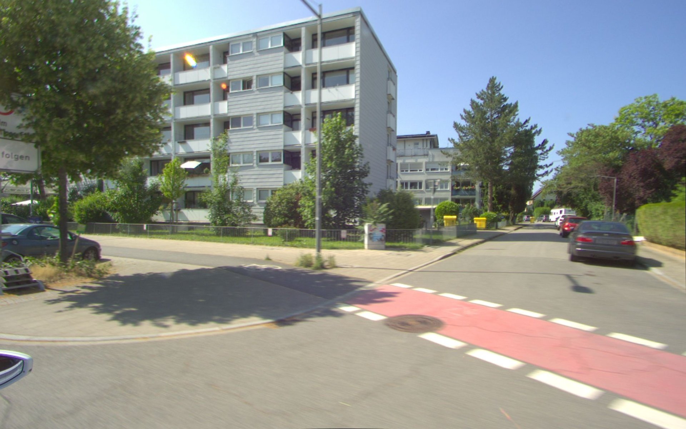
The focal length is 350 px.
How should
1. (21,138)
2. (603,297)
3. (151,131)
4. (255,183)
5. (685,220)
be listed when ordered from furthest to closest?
1. (255,183)
2. (685,220)
3. (151,131)
4. (21,138)
5. (603,297)

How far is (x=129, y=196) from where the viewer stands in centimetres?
2319

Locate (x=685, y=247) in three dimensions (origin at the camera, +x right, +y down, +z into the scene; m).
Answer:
(11.79, 0.88, 12.10)

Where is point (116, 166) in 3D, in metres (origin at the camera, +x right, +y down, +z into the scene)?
(-5.62, -1.31, 8.69)

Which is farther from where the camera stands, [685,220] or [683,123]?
[683,123]

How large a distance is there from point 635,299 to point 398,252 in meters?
7.75

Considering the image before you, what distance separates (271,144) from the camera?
25.4 metres

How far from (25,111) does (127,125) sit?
5.93 ft

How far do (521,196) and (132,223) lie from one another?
54014 mm

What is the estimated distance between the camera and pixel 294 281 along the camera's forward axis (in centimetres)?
803

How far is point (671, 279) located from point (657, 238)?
8.01 m

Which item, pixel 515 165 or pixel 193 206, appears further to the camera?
pixel 515 165

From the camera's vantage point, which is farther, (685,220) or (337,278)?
(685,220)

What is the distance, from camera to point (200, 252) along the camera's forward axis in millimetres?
12899

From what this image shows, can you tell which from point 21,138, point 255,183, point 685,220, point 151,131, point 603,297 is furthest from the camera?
point 255,183

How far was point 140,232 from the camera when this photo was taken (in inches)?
872

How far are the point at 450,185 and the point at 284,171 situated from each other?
3626 centimetres

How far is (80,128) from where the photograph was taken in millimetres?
7925

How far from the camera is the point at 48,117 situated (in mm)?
7524

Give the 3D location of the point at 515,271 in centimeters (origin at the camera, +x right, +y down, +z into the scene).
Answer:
(460, 131, 940)

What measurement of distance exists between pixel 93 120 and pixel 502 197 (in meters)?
52.6

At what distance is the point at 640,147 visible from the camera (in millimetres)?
35154

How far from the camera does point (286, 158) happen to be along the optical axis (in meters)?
25.8
